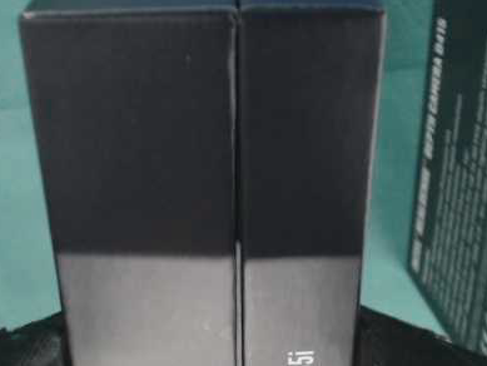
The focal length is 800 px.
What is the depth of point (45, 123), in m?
0.123
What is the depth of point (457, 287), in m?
0.295
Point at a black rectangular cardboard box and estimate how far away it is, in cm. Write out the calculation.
Pixel: (212, 287)
Endpoints: (59, 283), (359, 283)
Apparent size = 359 - 59 = 300 px
Physical size ~ 5.3 cm
Distance from the camera = focal length * physical size / apparent size = 800 * 5.3 / 300 = 14.1 cm
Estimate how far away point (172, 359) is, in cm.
14.8
